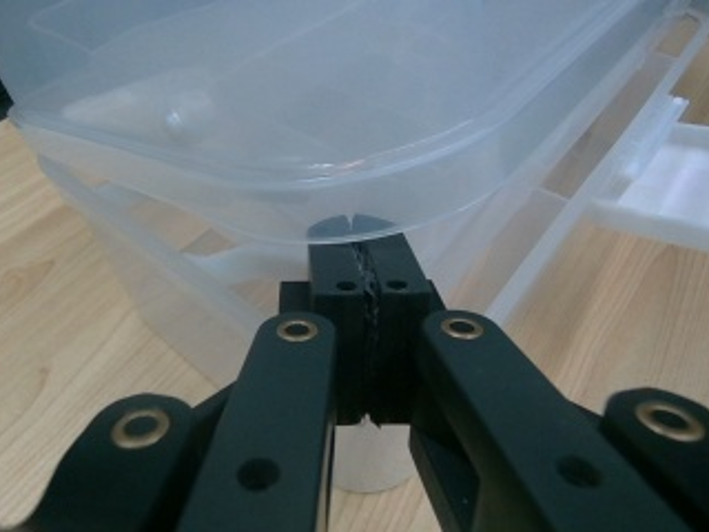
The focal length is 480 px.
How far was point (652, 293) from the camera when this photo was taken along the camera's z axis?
0.267 m

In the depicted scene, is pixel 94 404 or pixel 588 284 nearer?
pixel 94 404

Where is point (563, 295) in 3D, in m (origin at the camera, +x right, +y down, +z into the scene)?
(0.111, 0.016, 0.265)

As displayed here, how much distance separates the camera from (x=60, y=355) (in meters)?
0.233

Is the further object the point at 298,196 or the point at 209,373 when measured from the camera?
the point at 209,373

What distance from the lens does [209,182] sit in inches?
4.13

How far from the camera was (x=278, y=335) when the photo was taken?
78 millimetres

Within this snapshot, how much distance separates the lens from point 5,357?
23.1 cm

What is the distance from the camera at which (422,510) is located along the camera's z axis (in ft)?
0.630

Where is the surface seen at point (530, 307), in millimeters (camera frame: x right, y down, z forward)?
(91, 21, 259)

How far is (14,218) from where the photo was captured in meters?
0.300

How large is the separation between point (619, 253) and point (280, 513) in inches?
11.32

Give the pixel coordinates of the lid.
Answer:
(291, 114)

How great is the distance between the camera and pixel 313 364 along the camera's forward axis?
0.230 ft

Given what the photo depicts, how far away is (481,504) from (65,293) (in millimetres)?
269

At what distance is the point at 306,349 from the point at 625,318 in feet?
0.766

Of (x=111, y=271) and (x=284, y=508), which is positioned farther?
(x=111, y=271)

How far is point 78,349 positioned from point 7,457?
5.7 centimetres
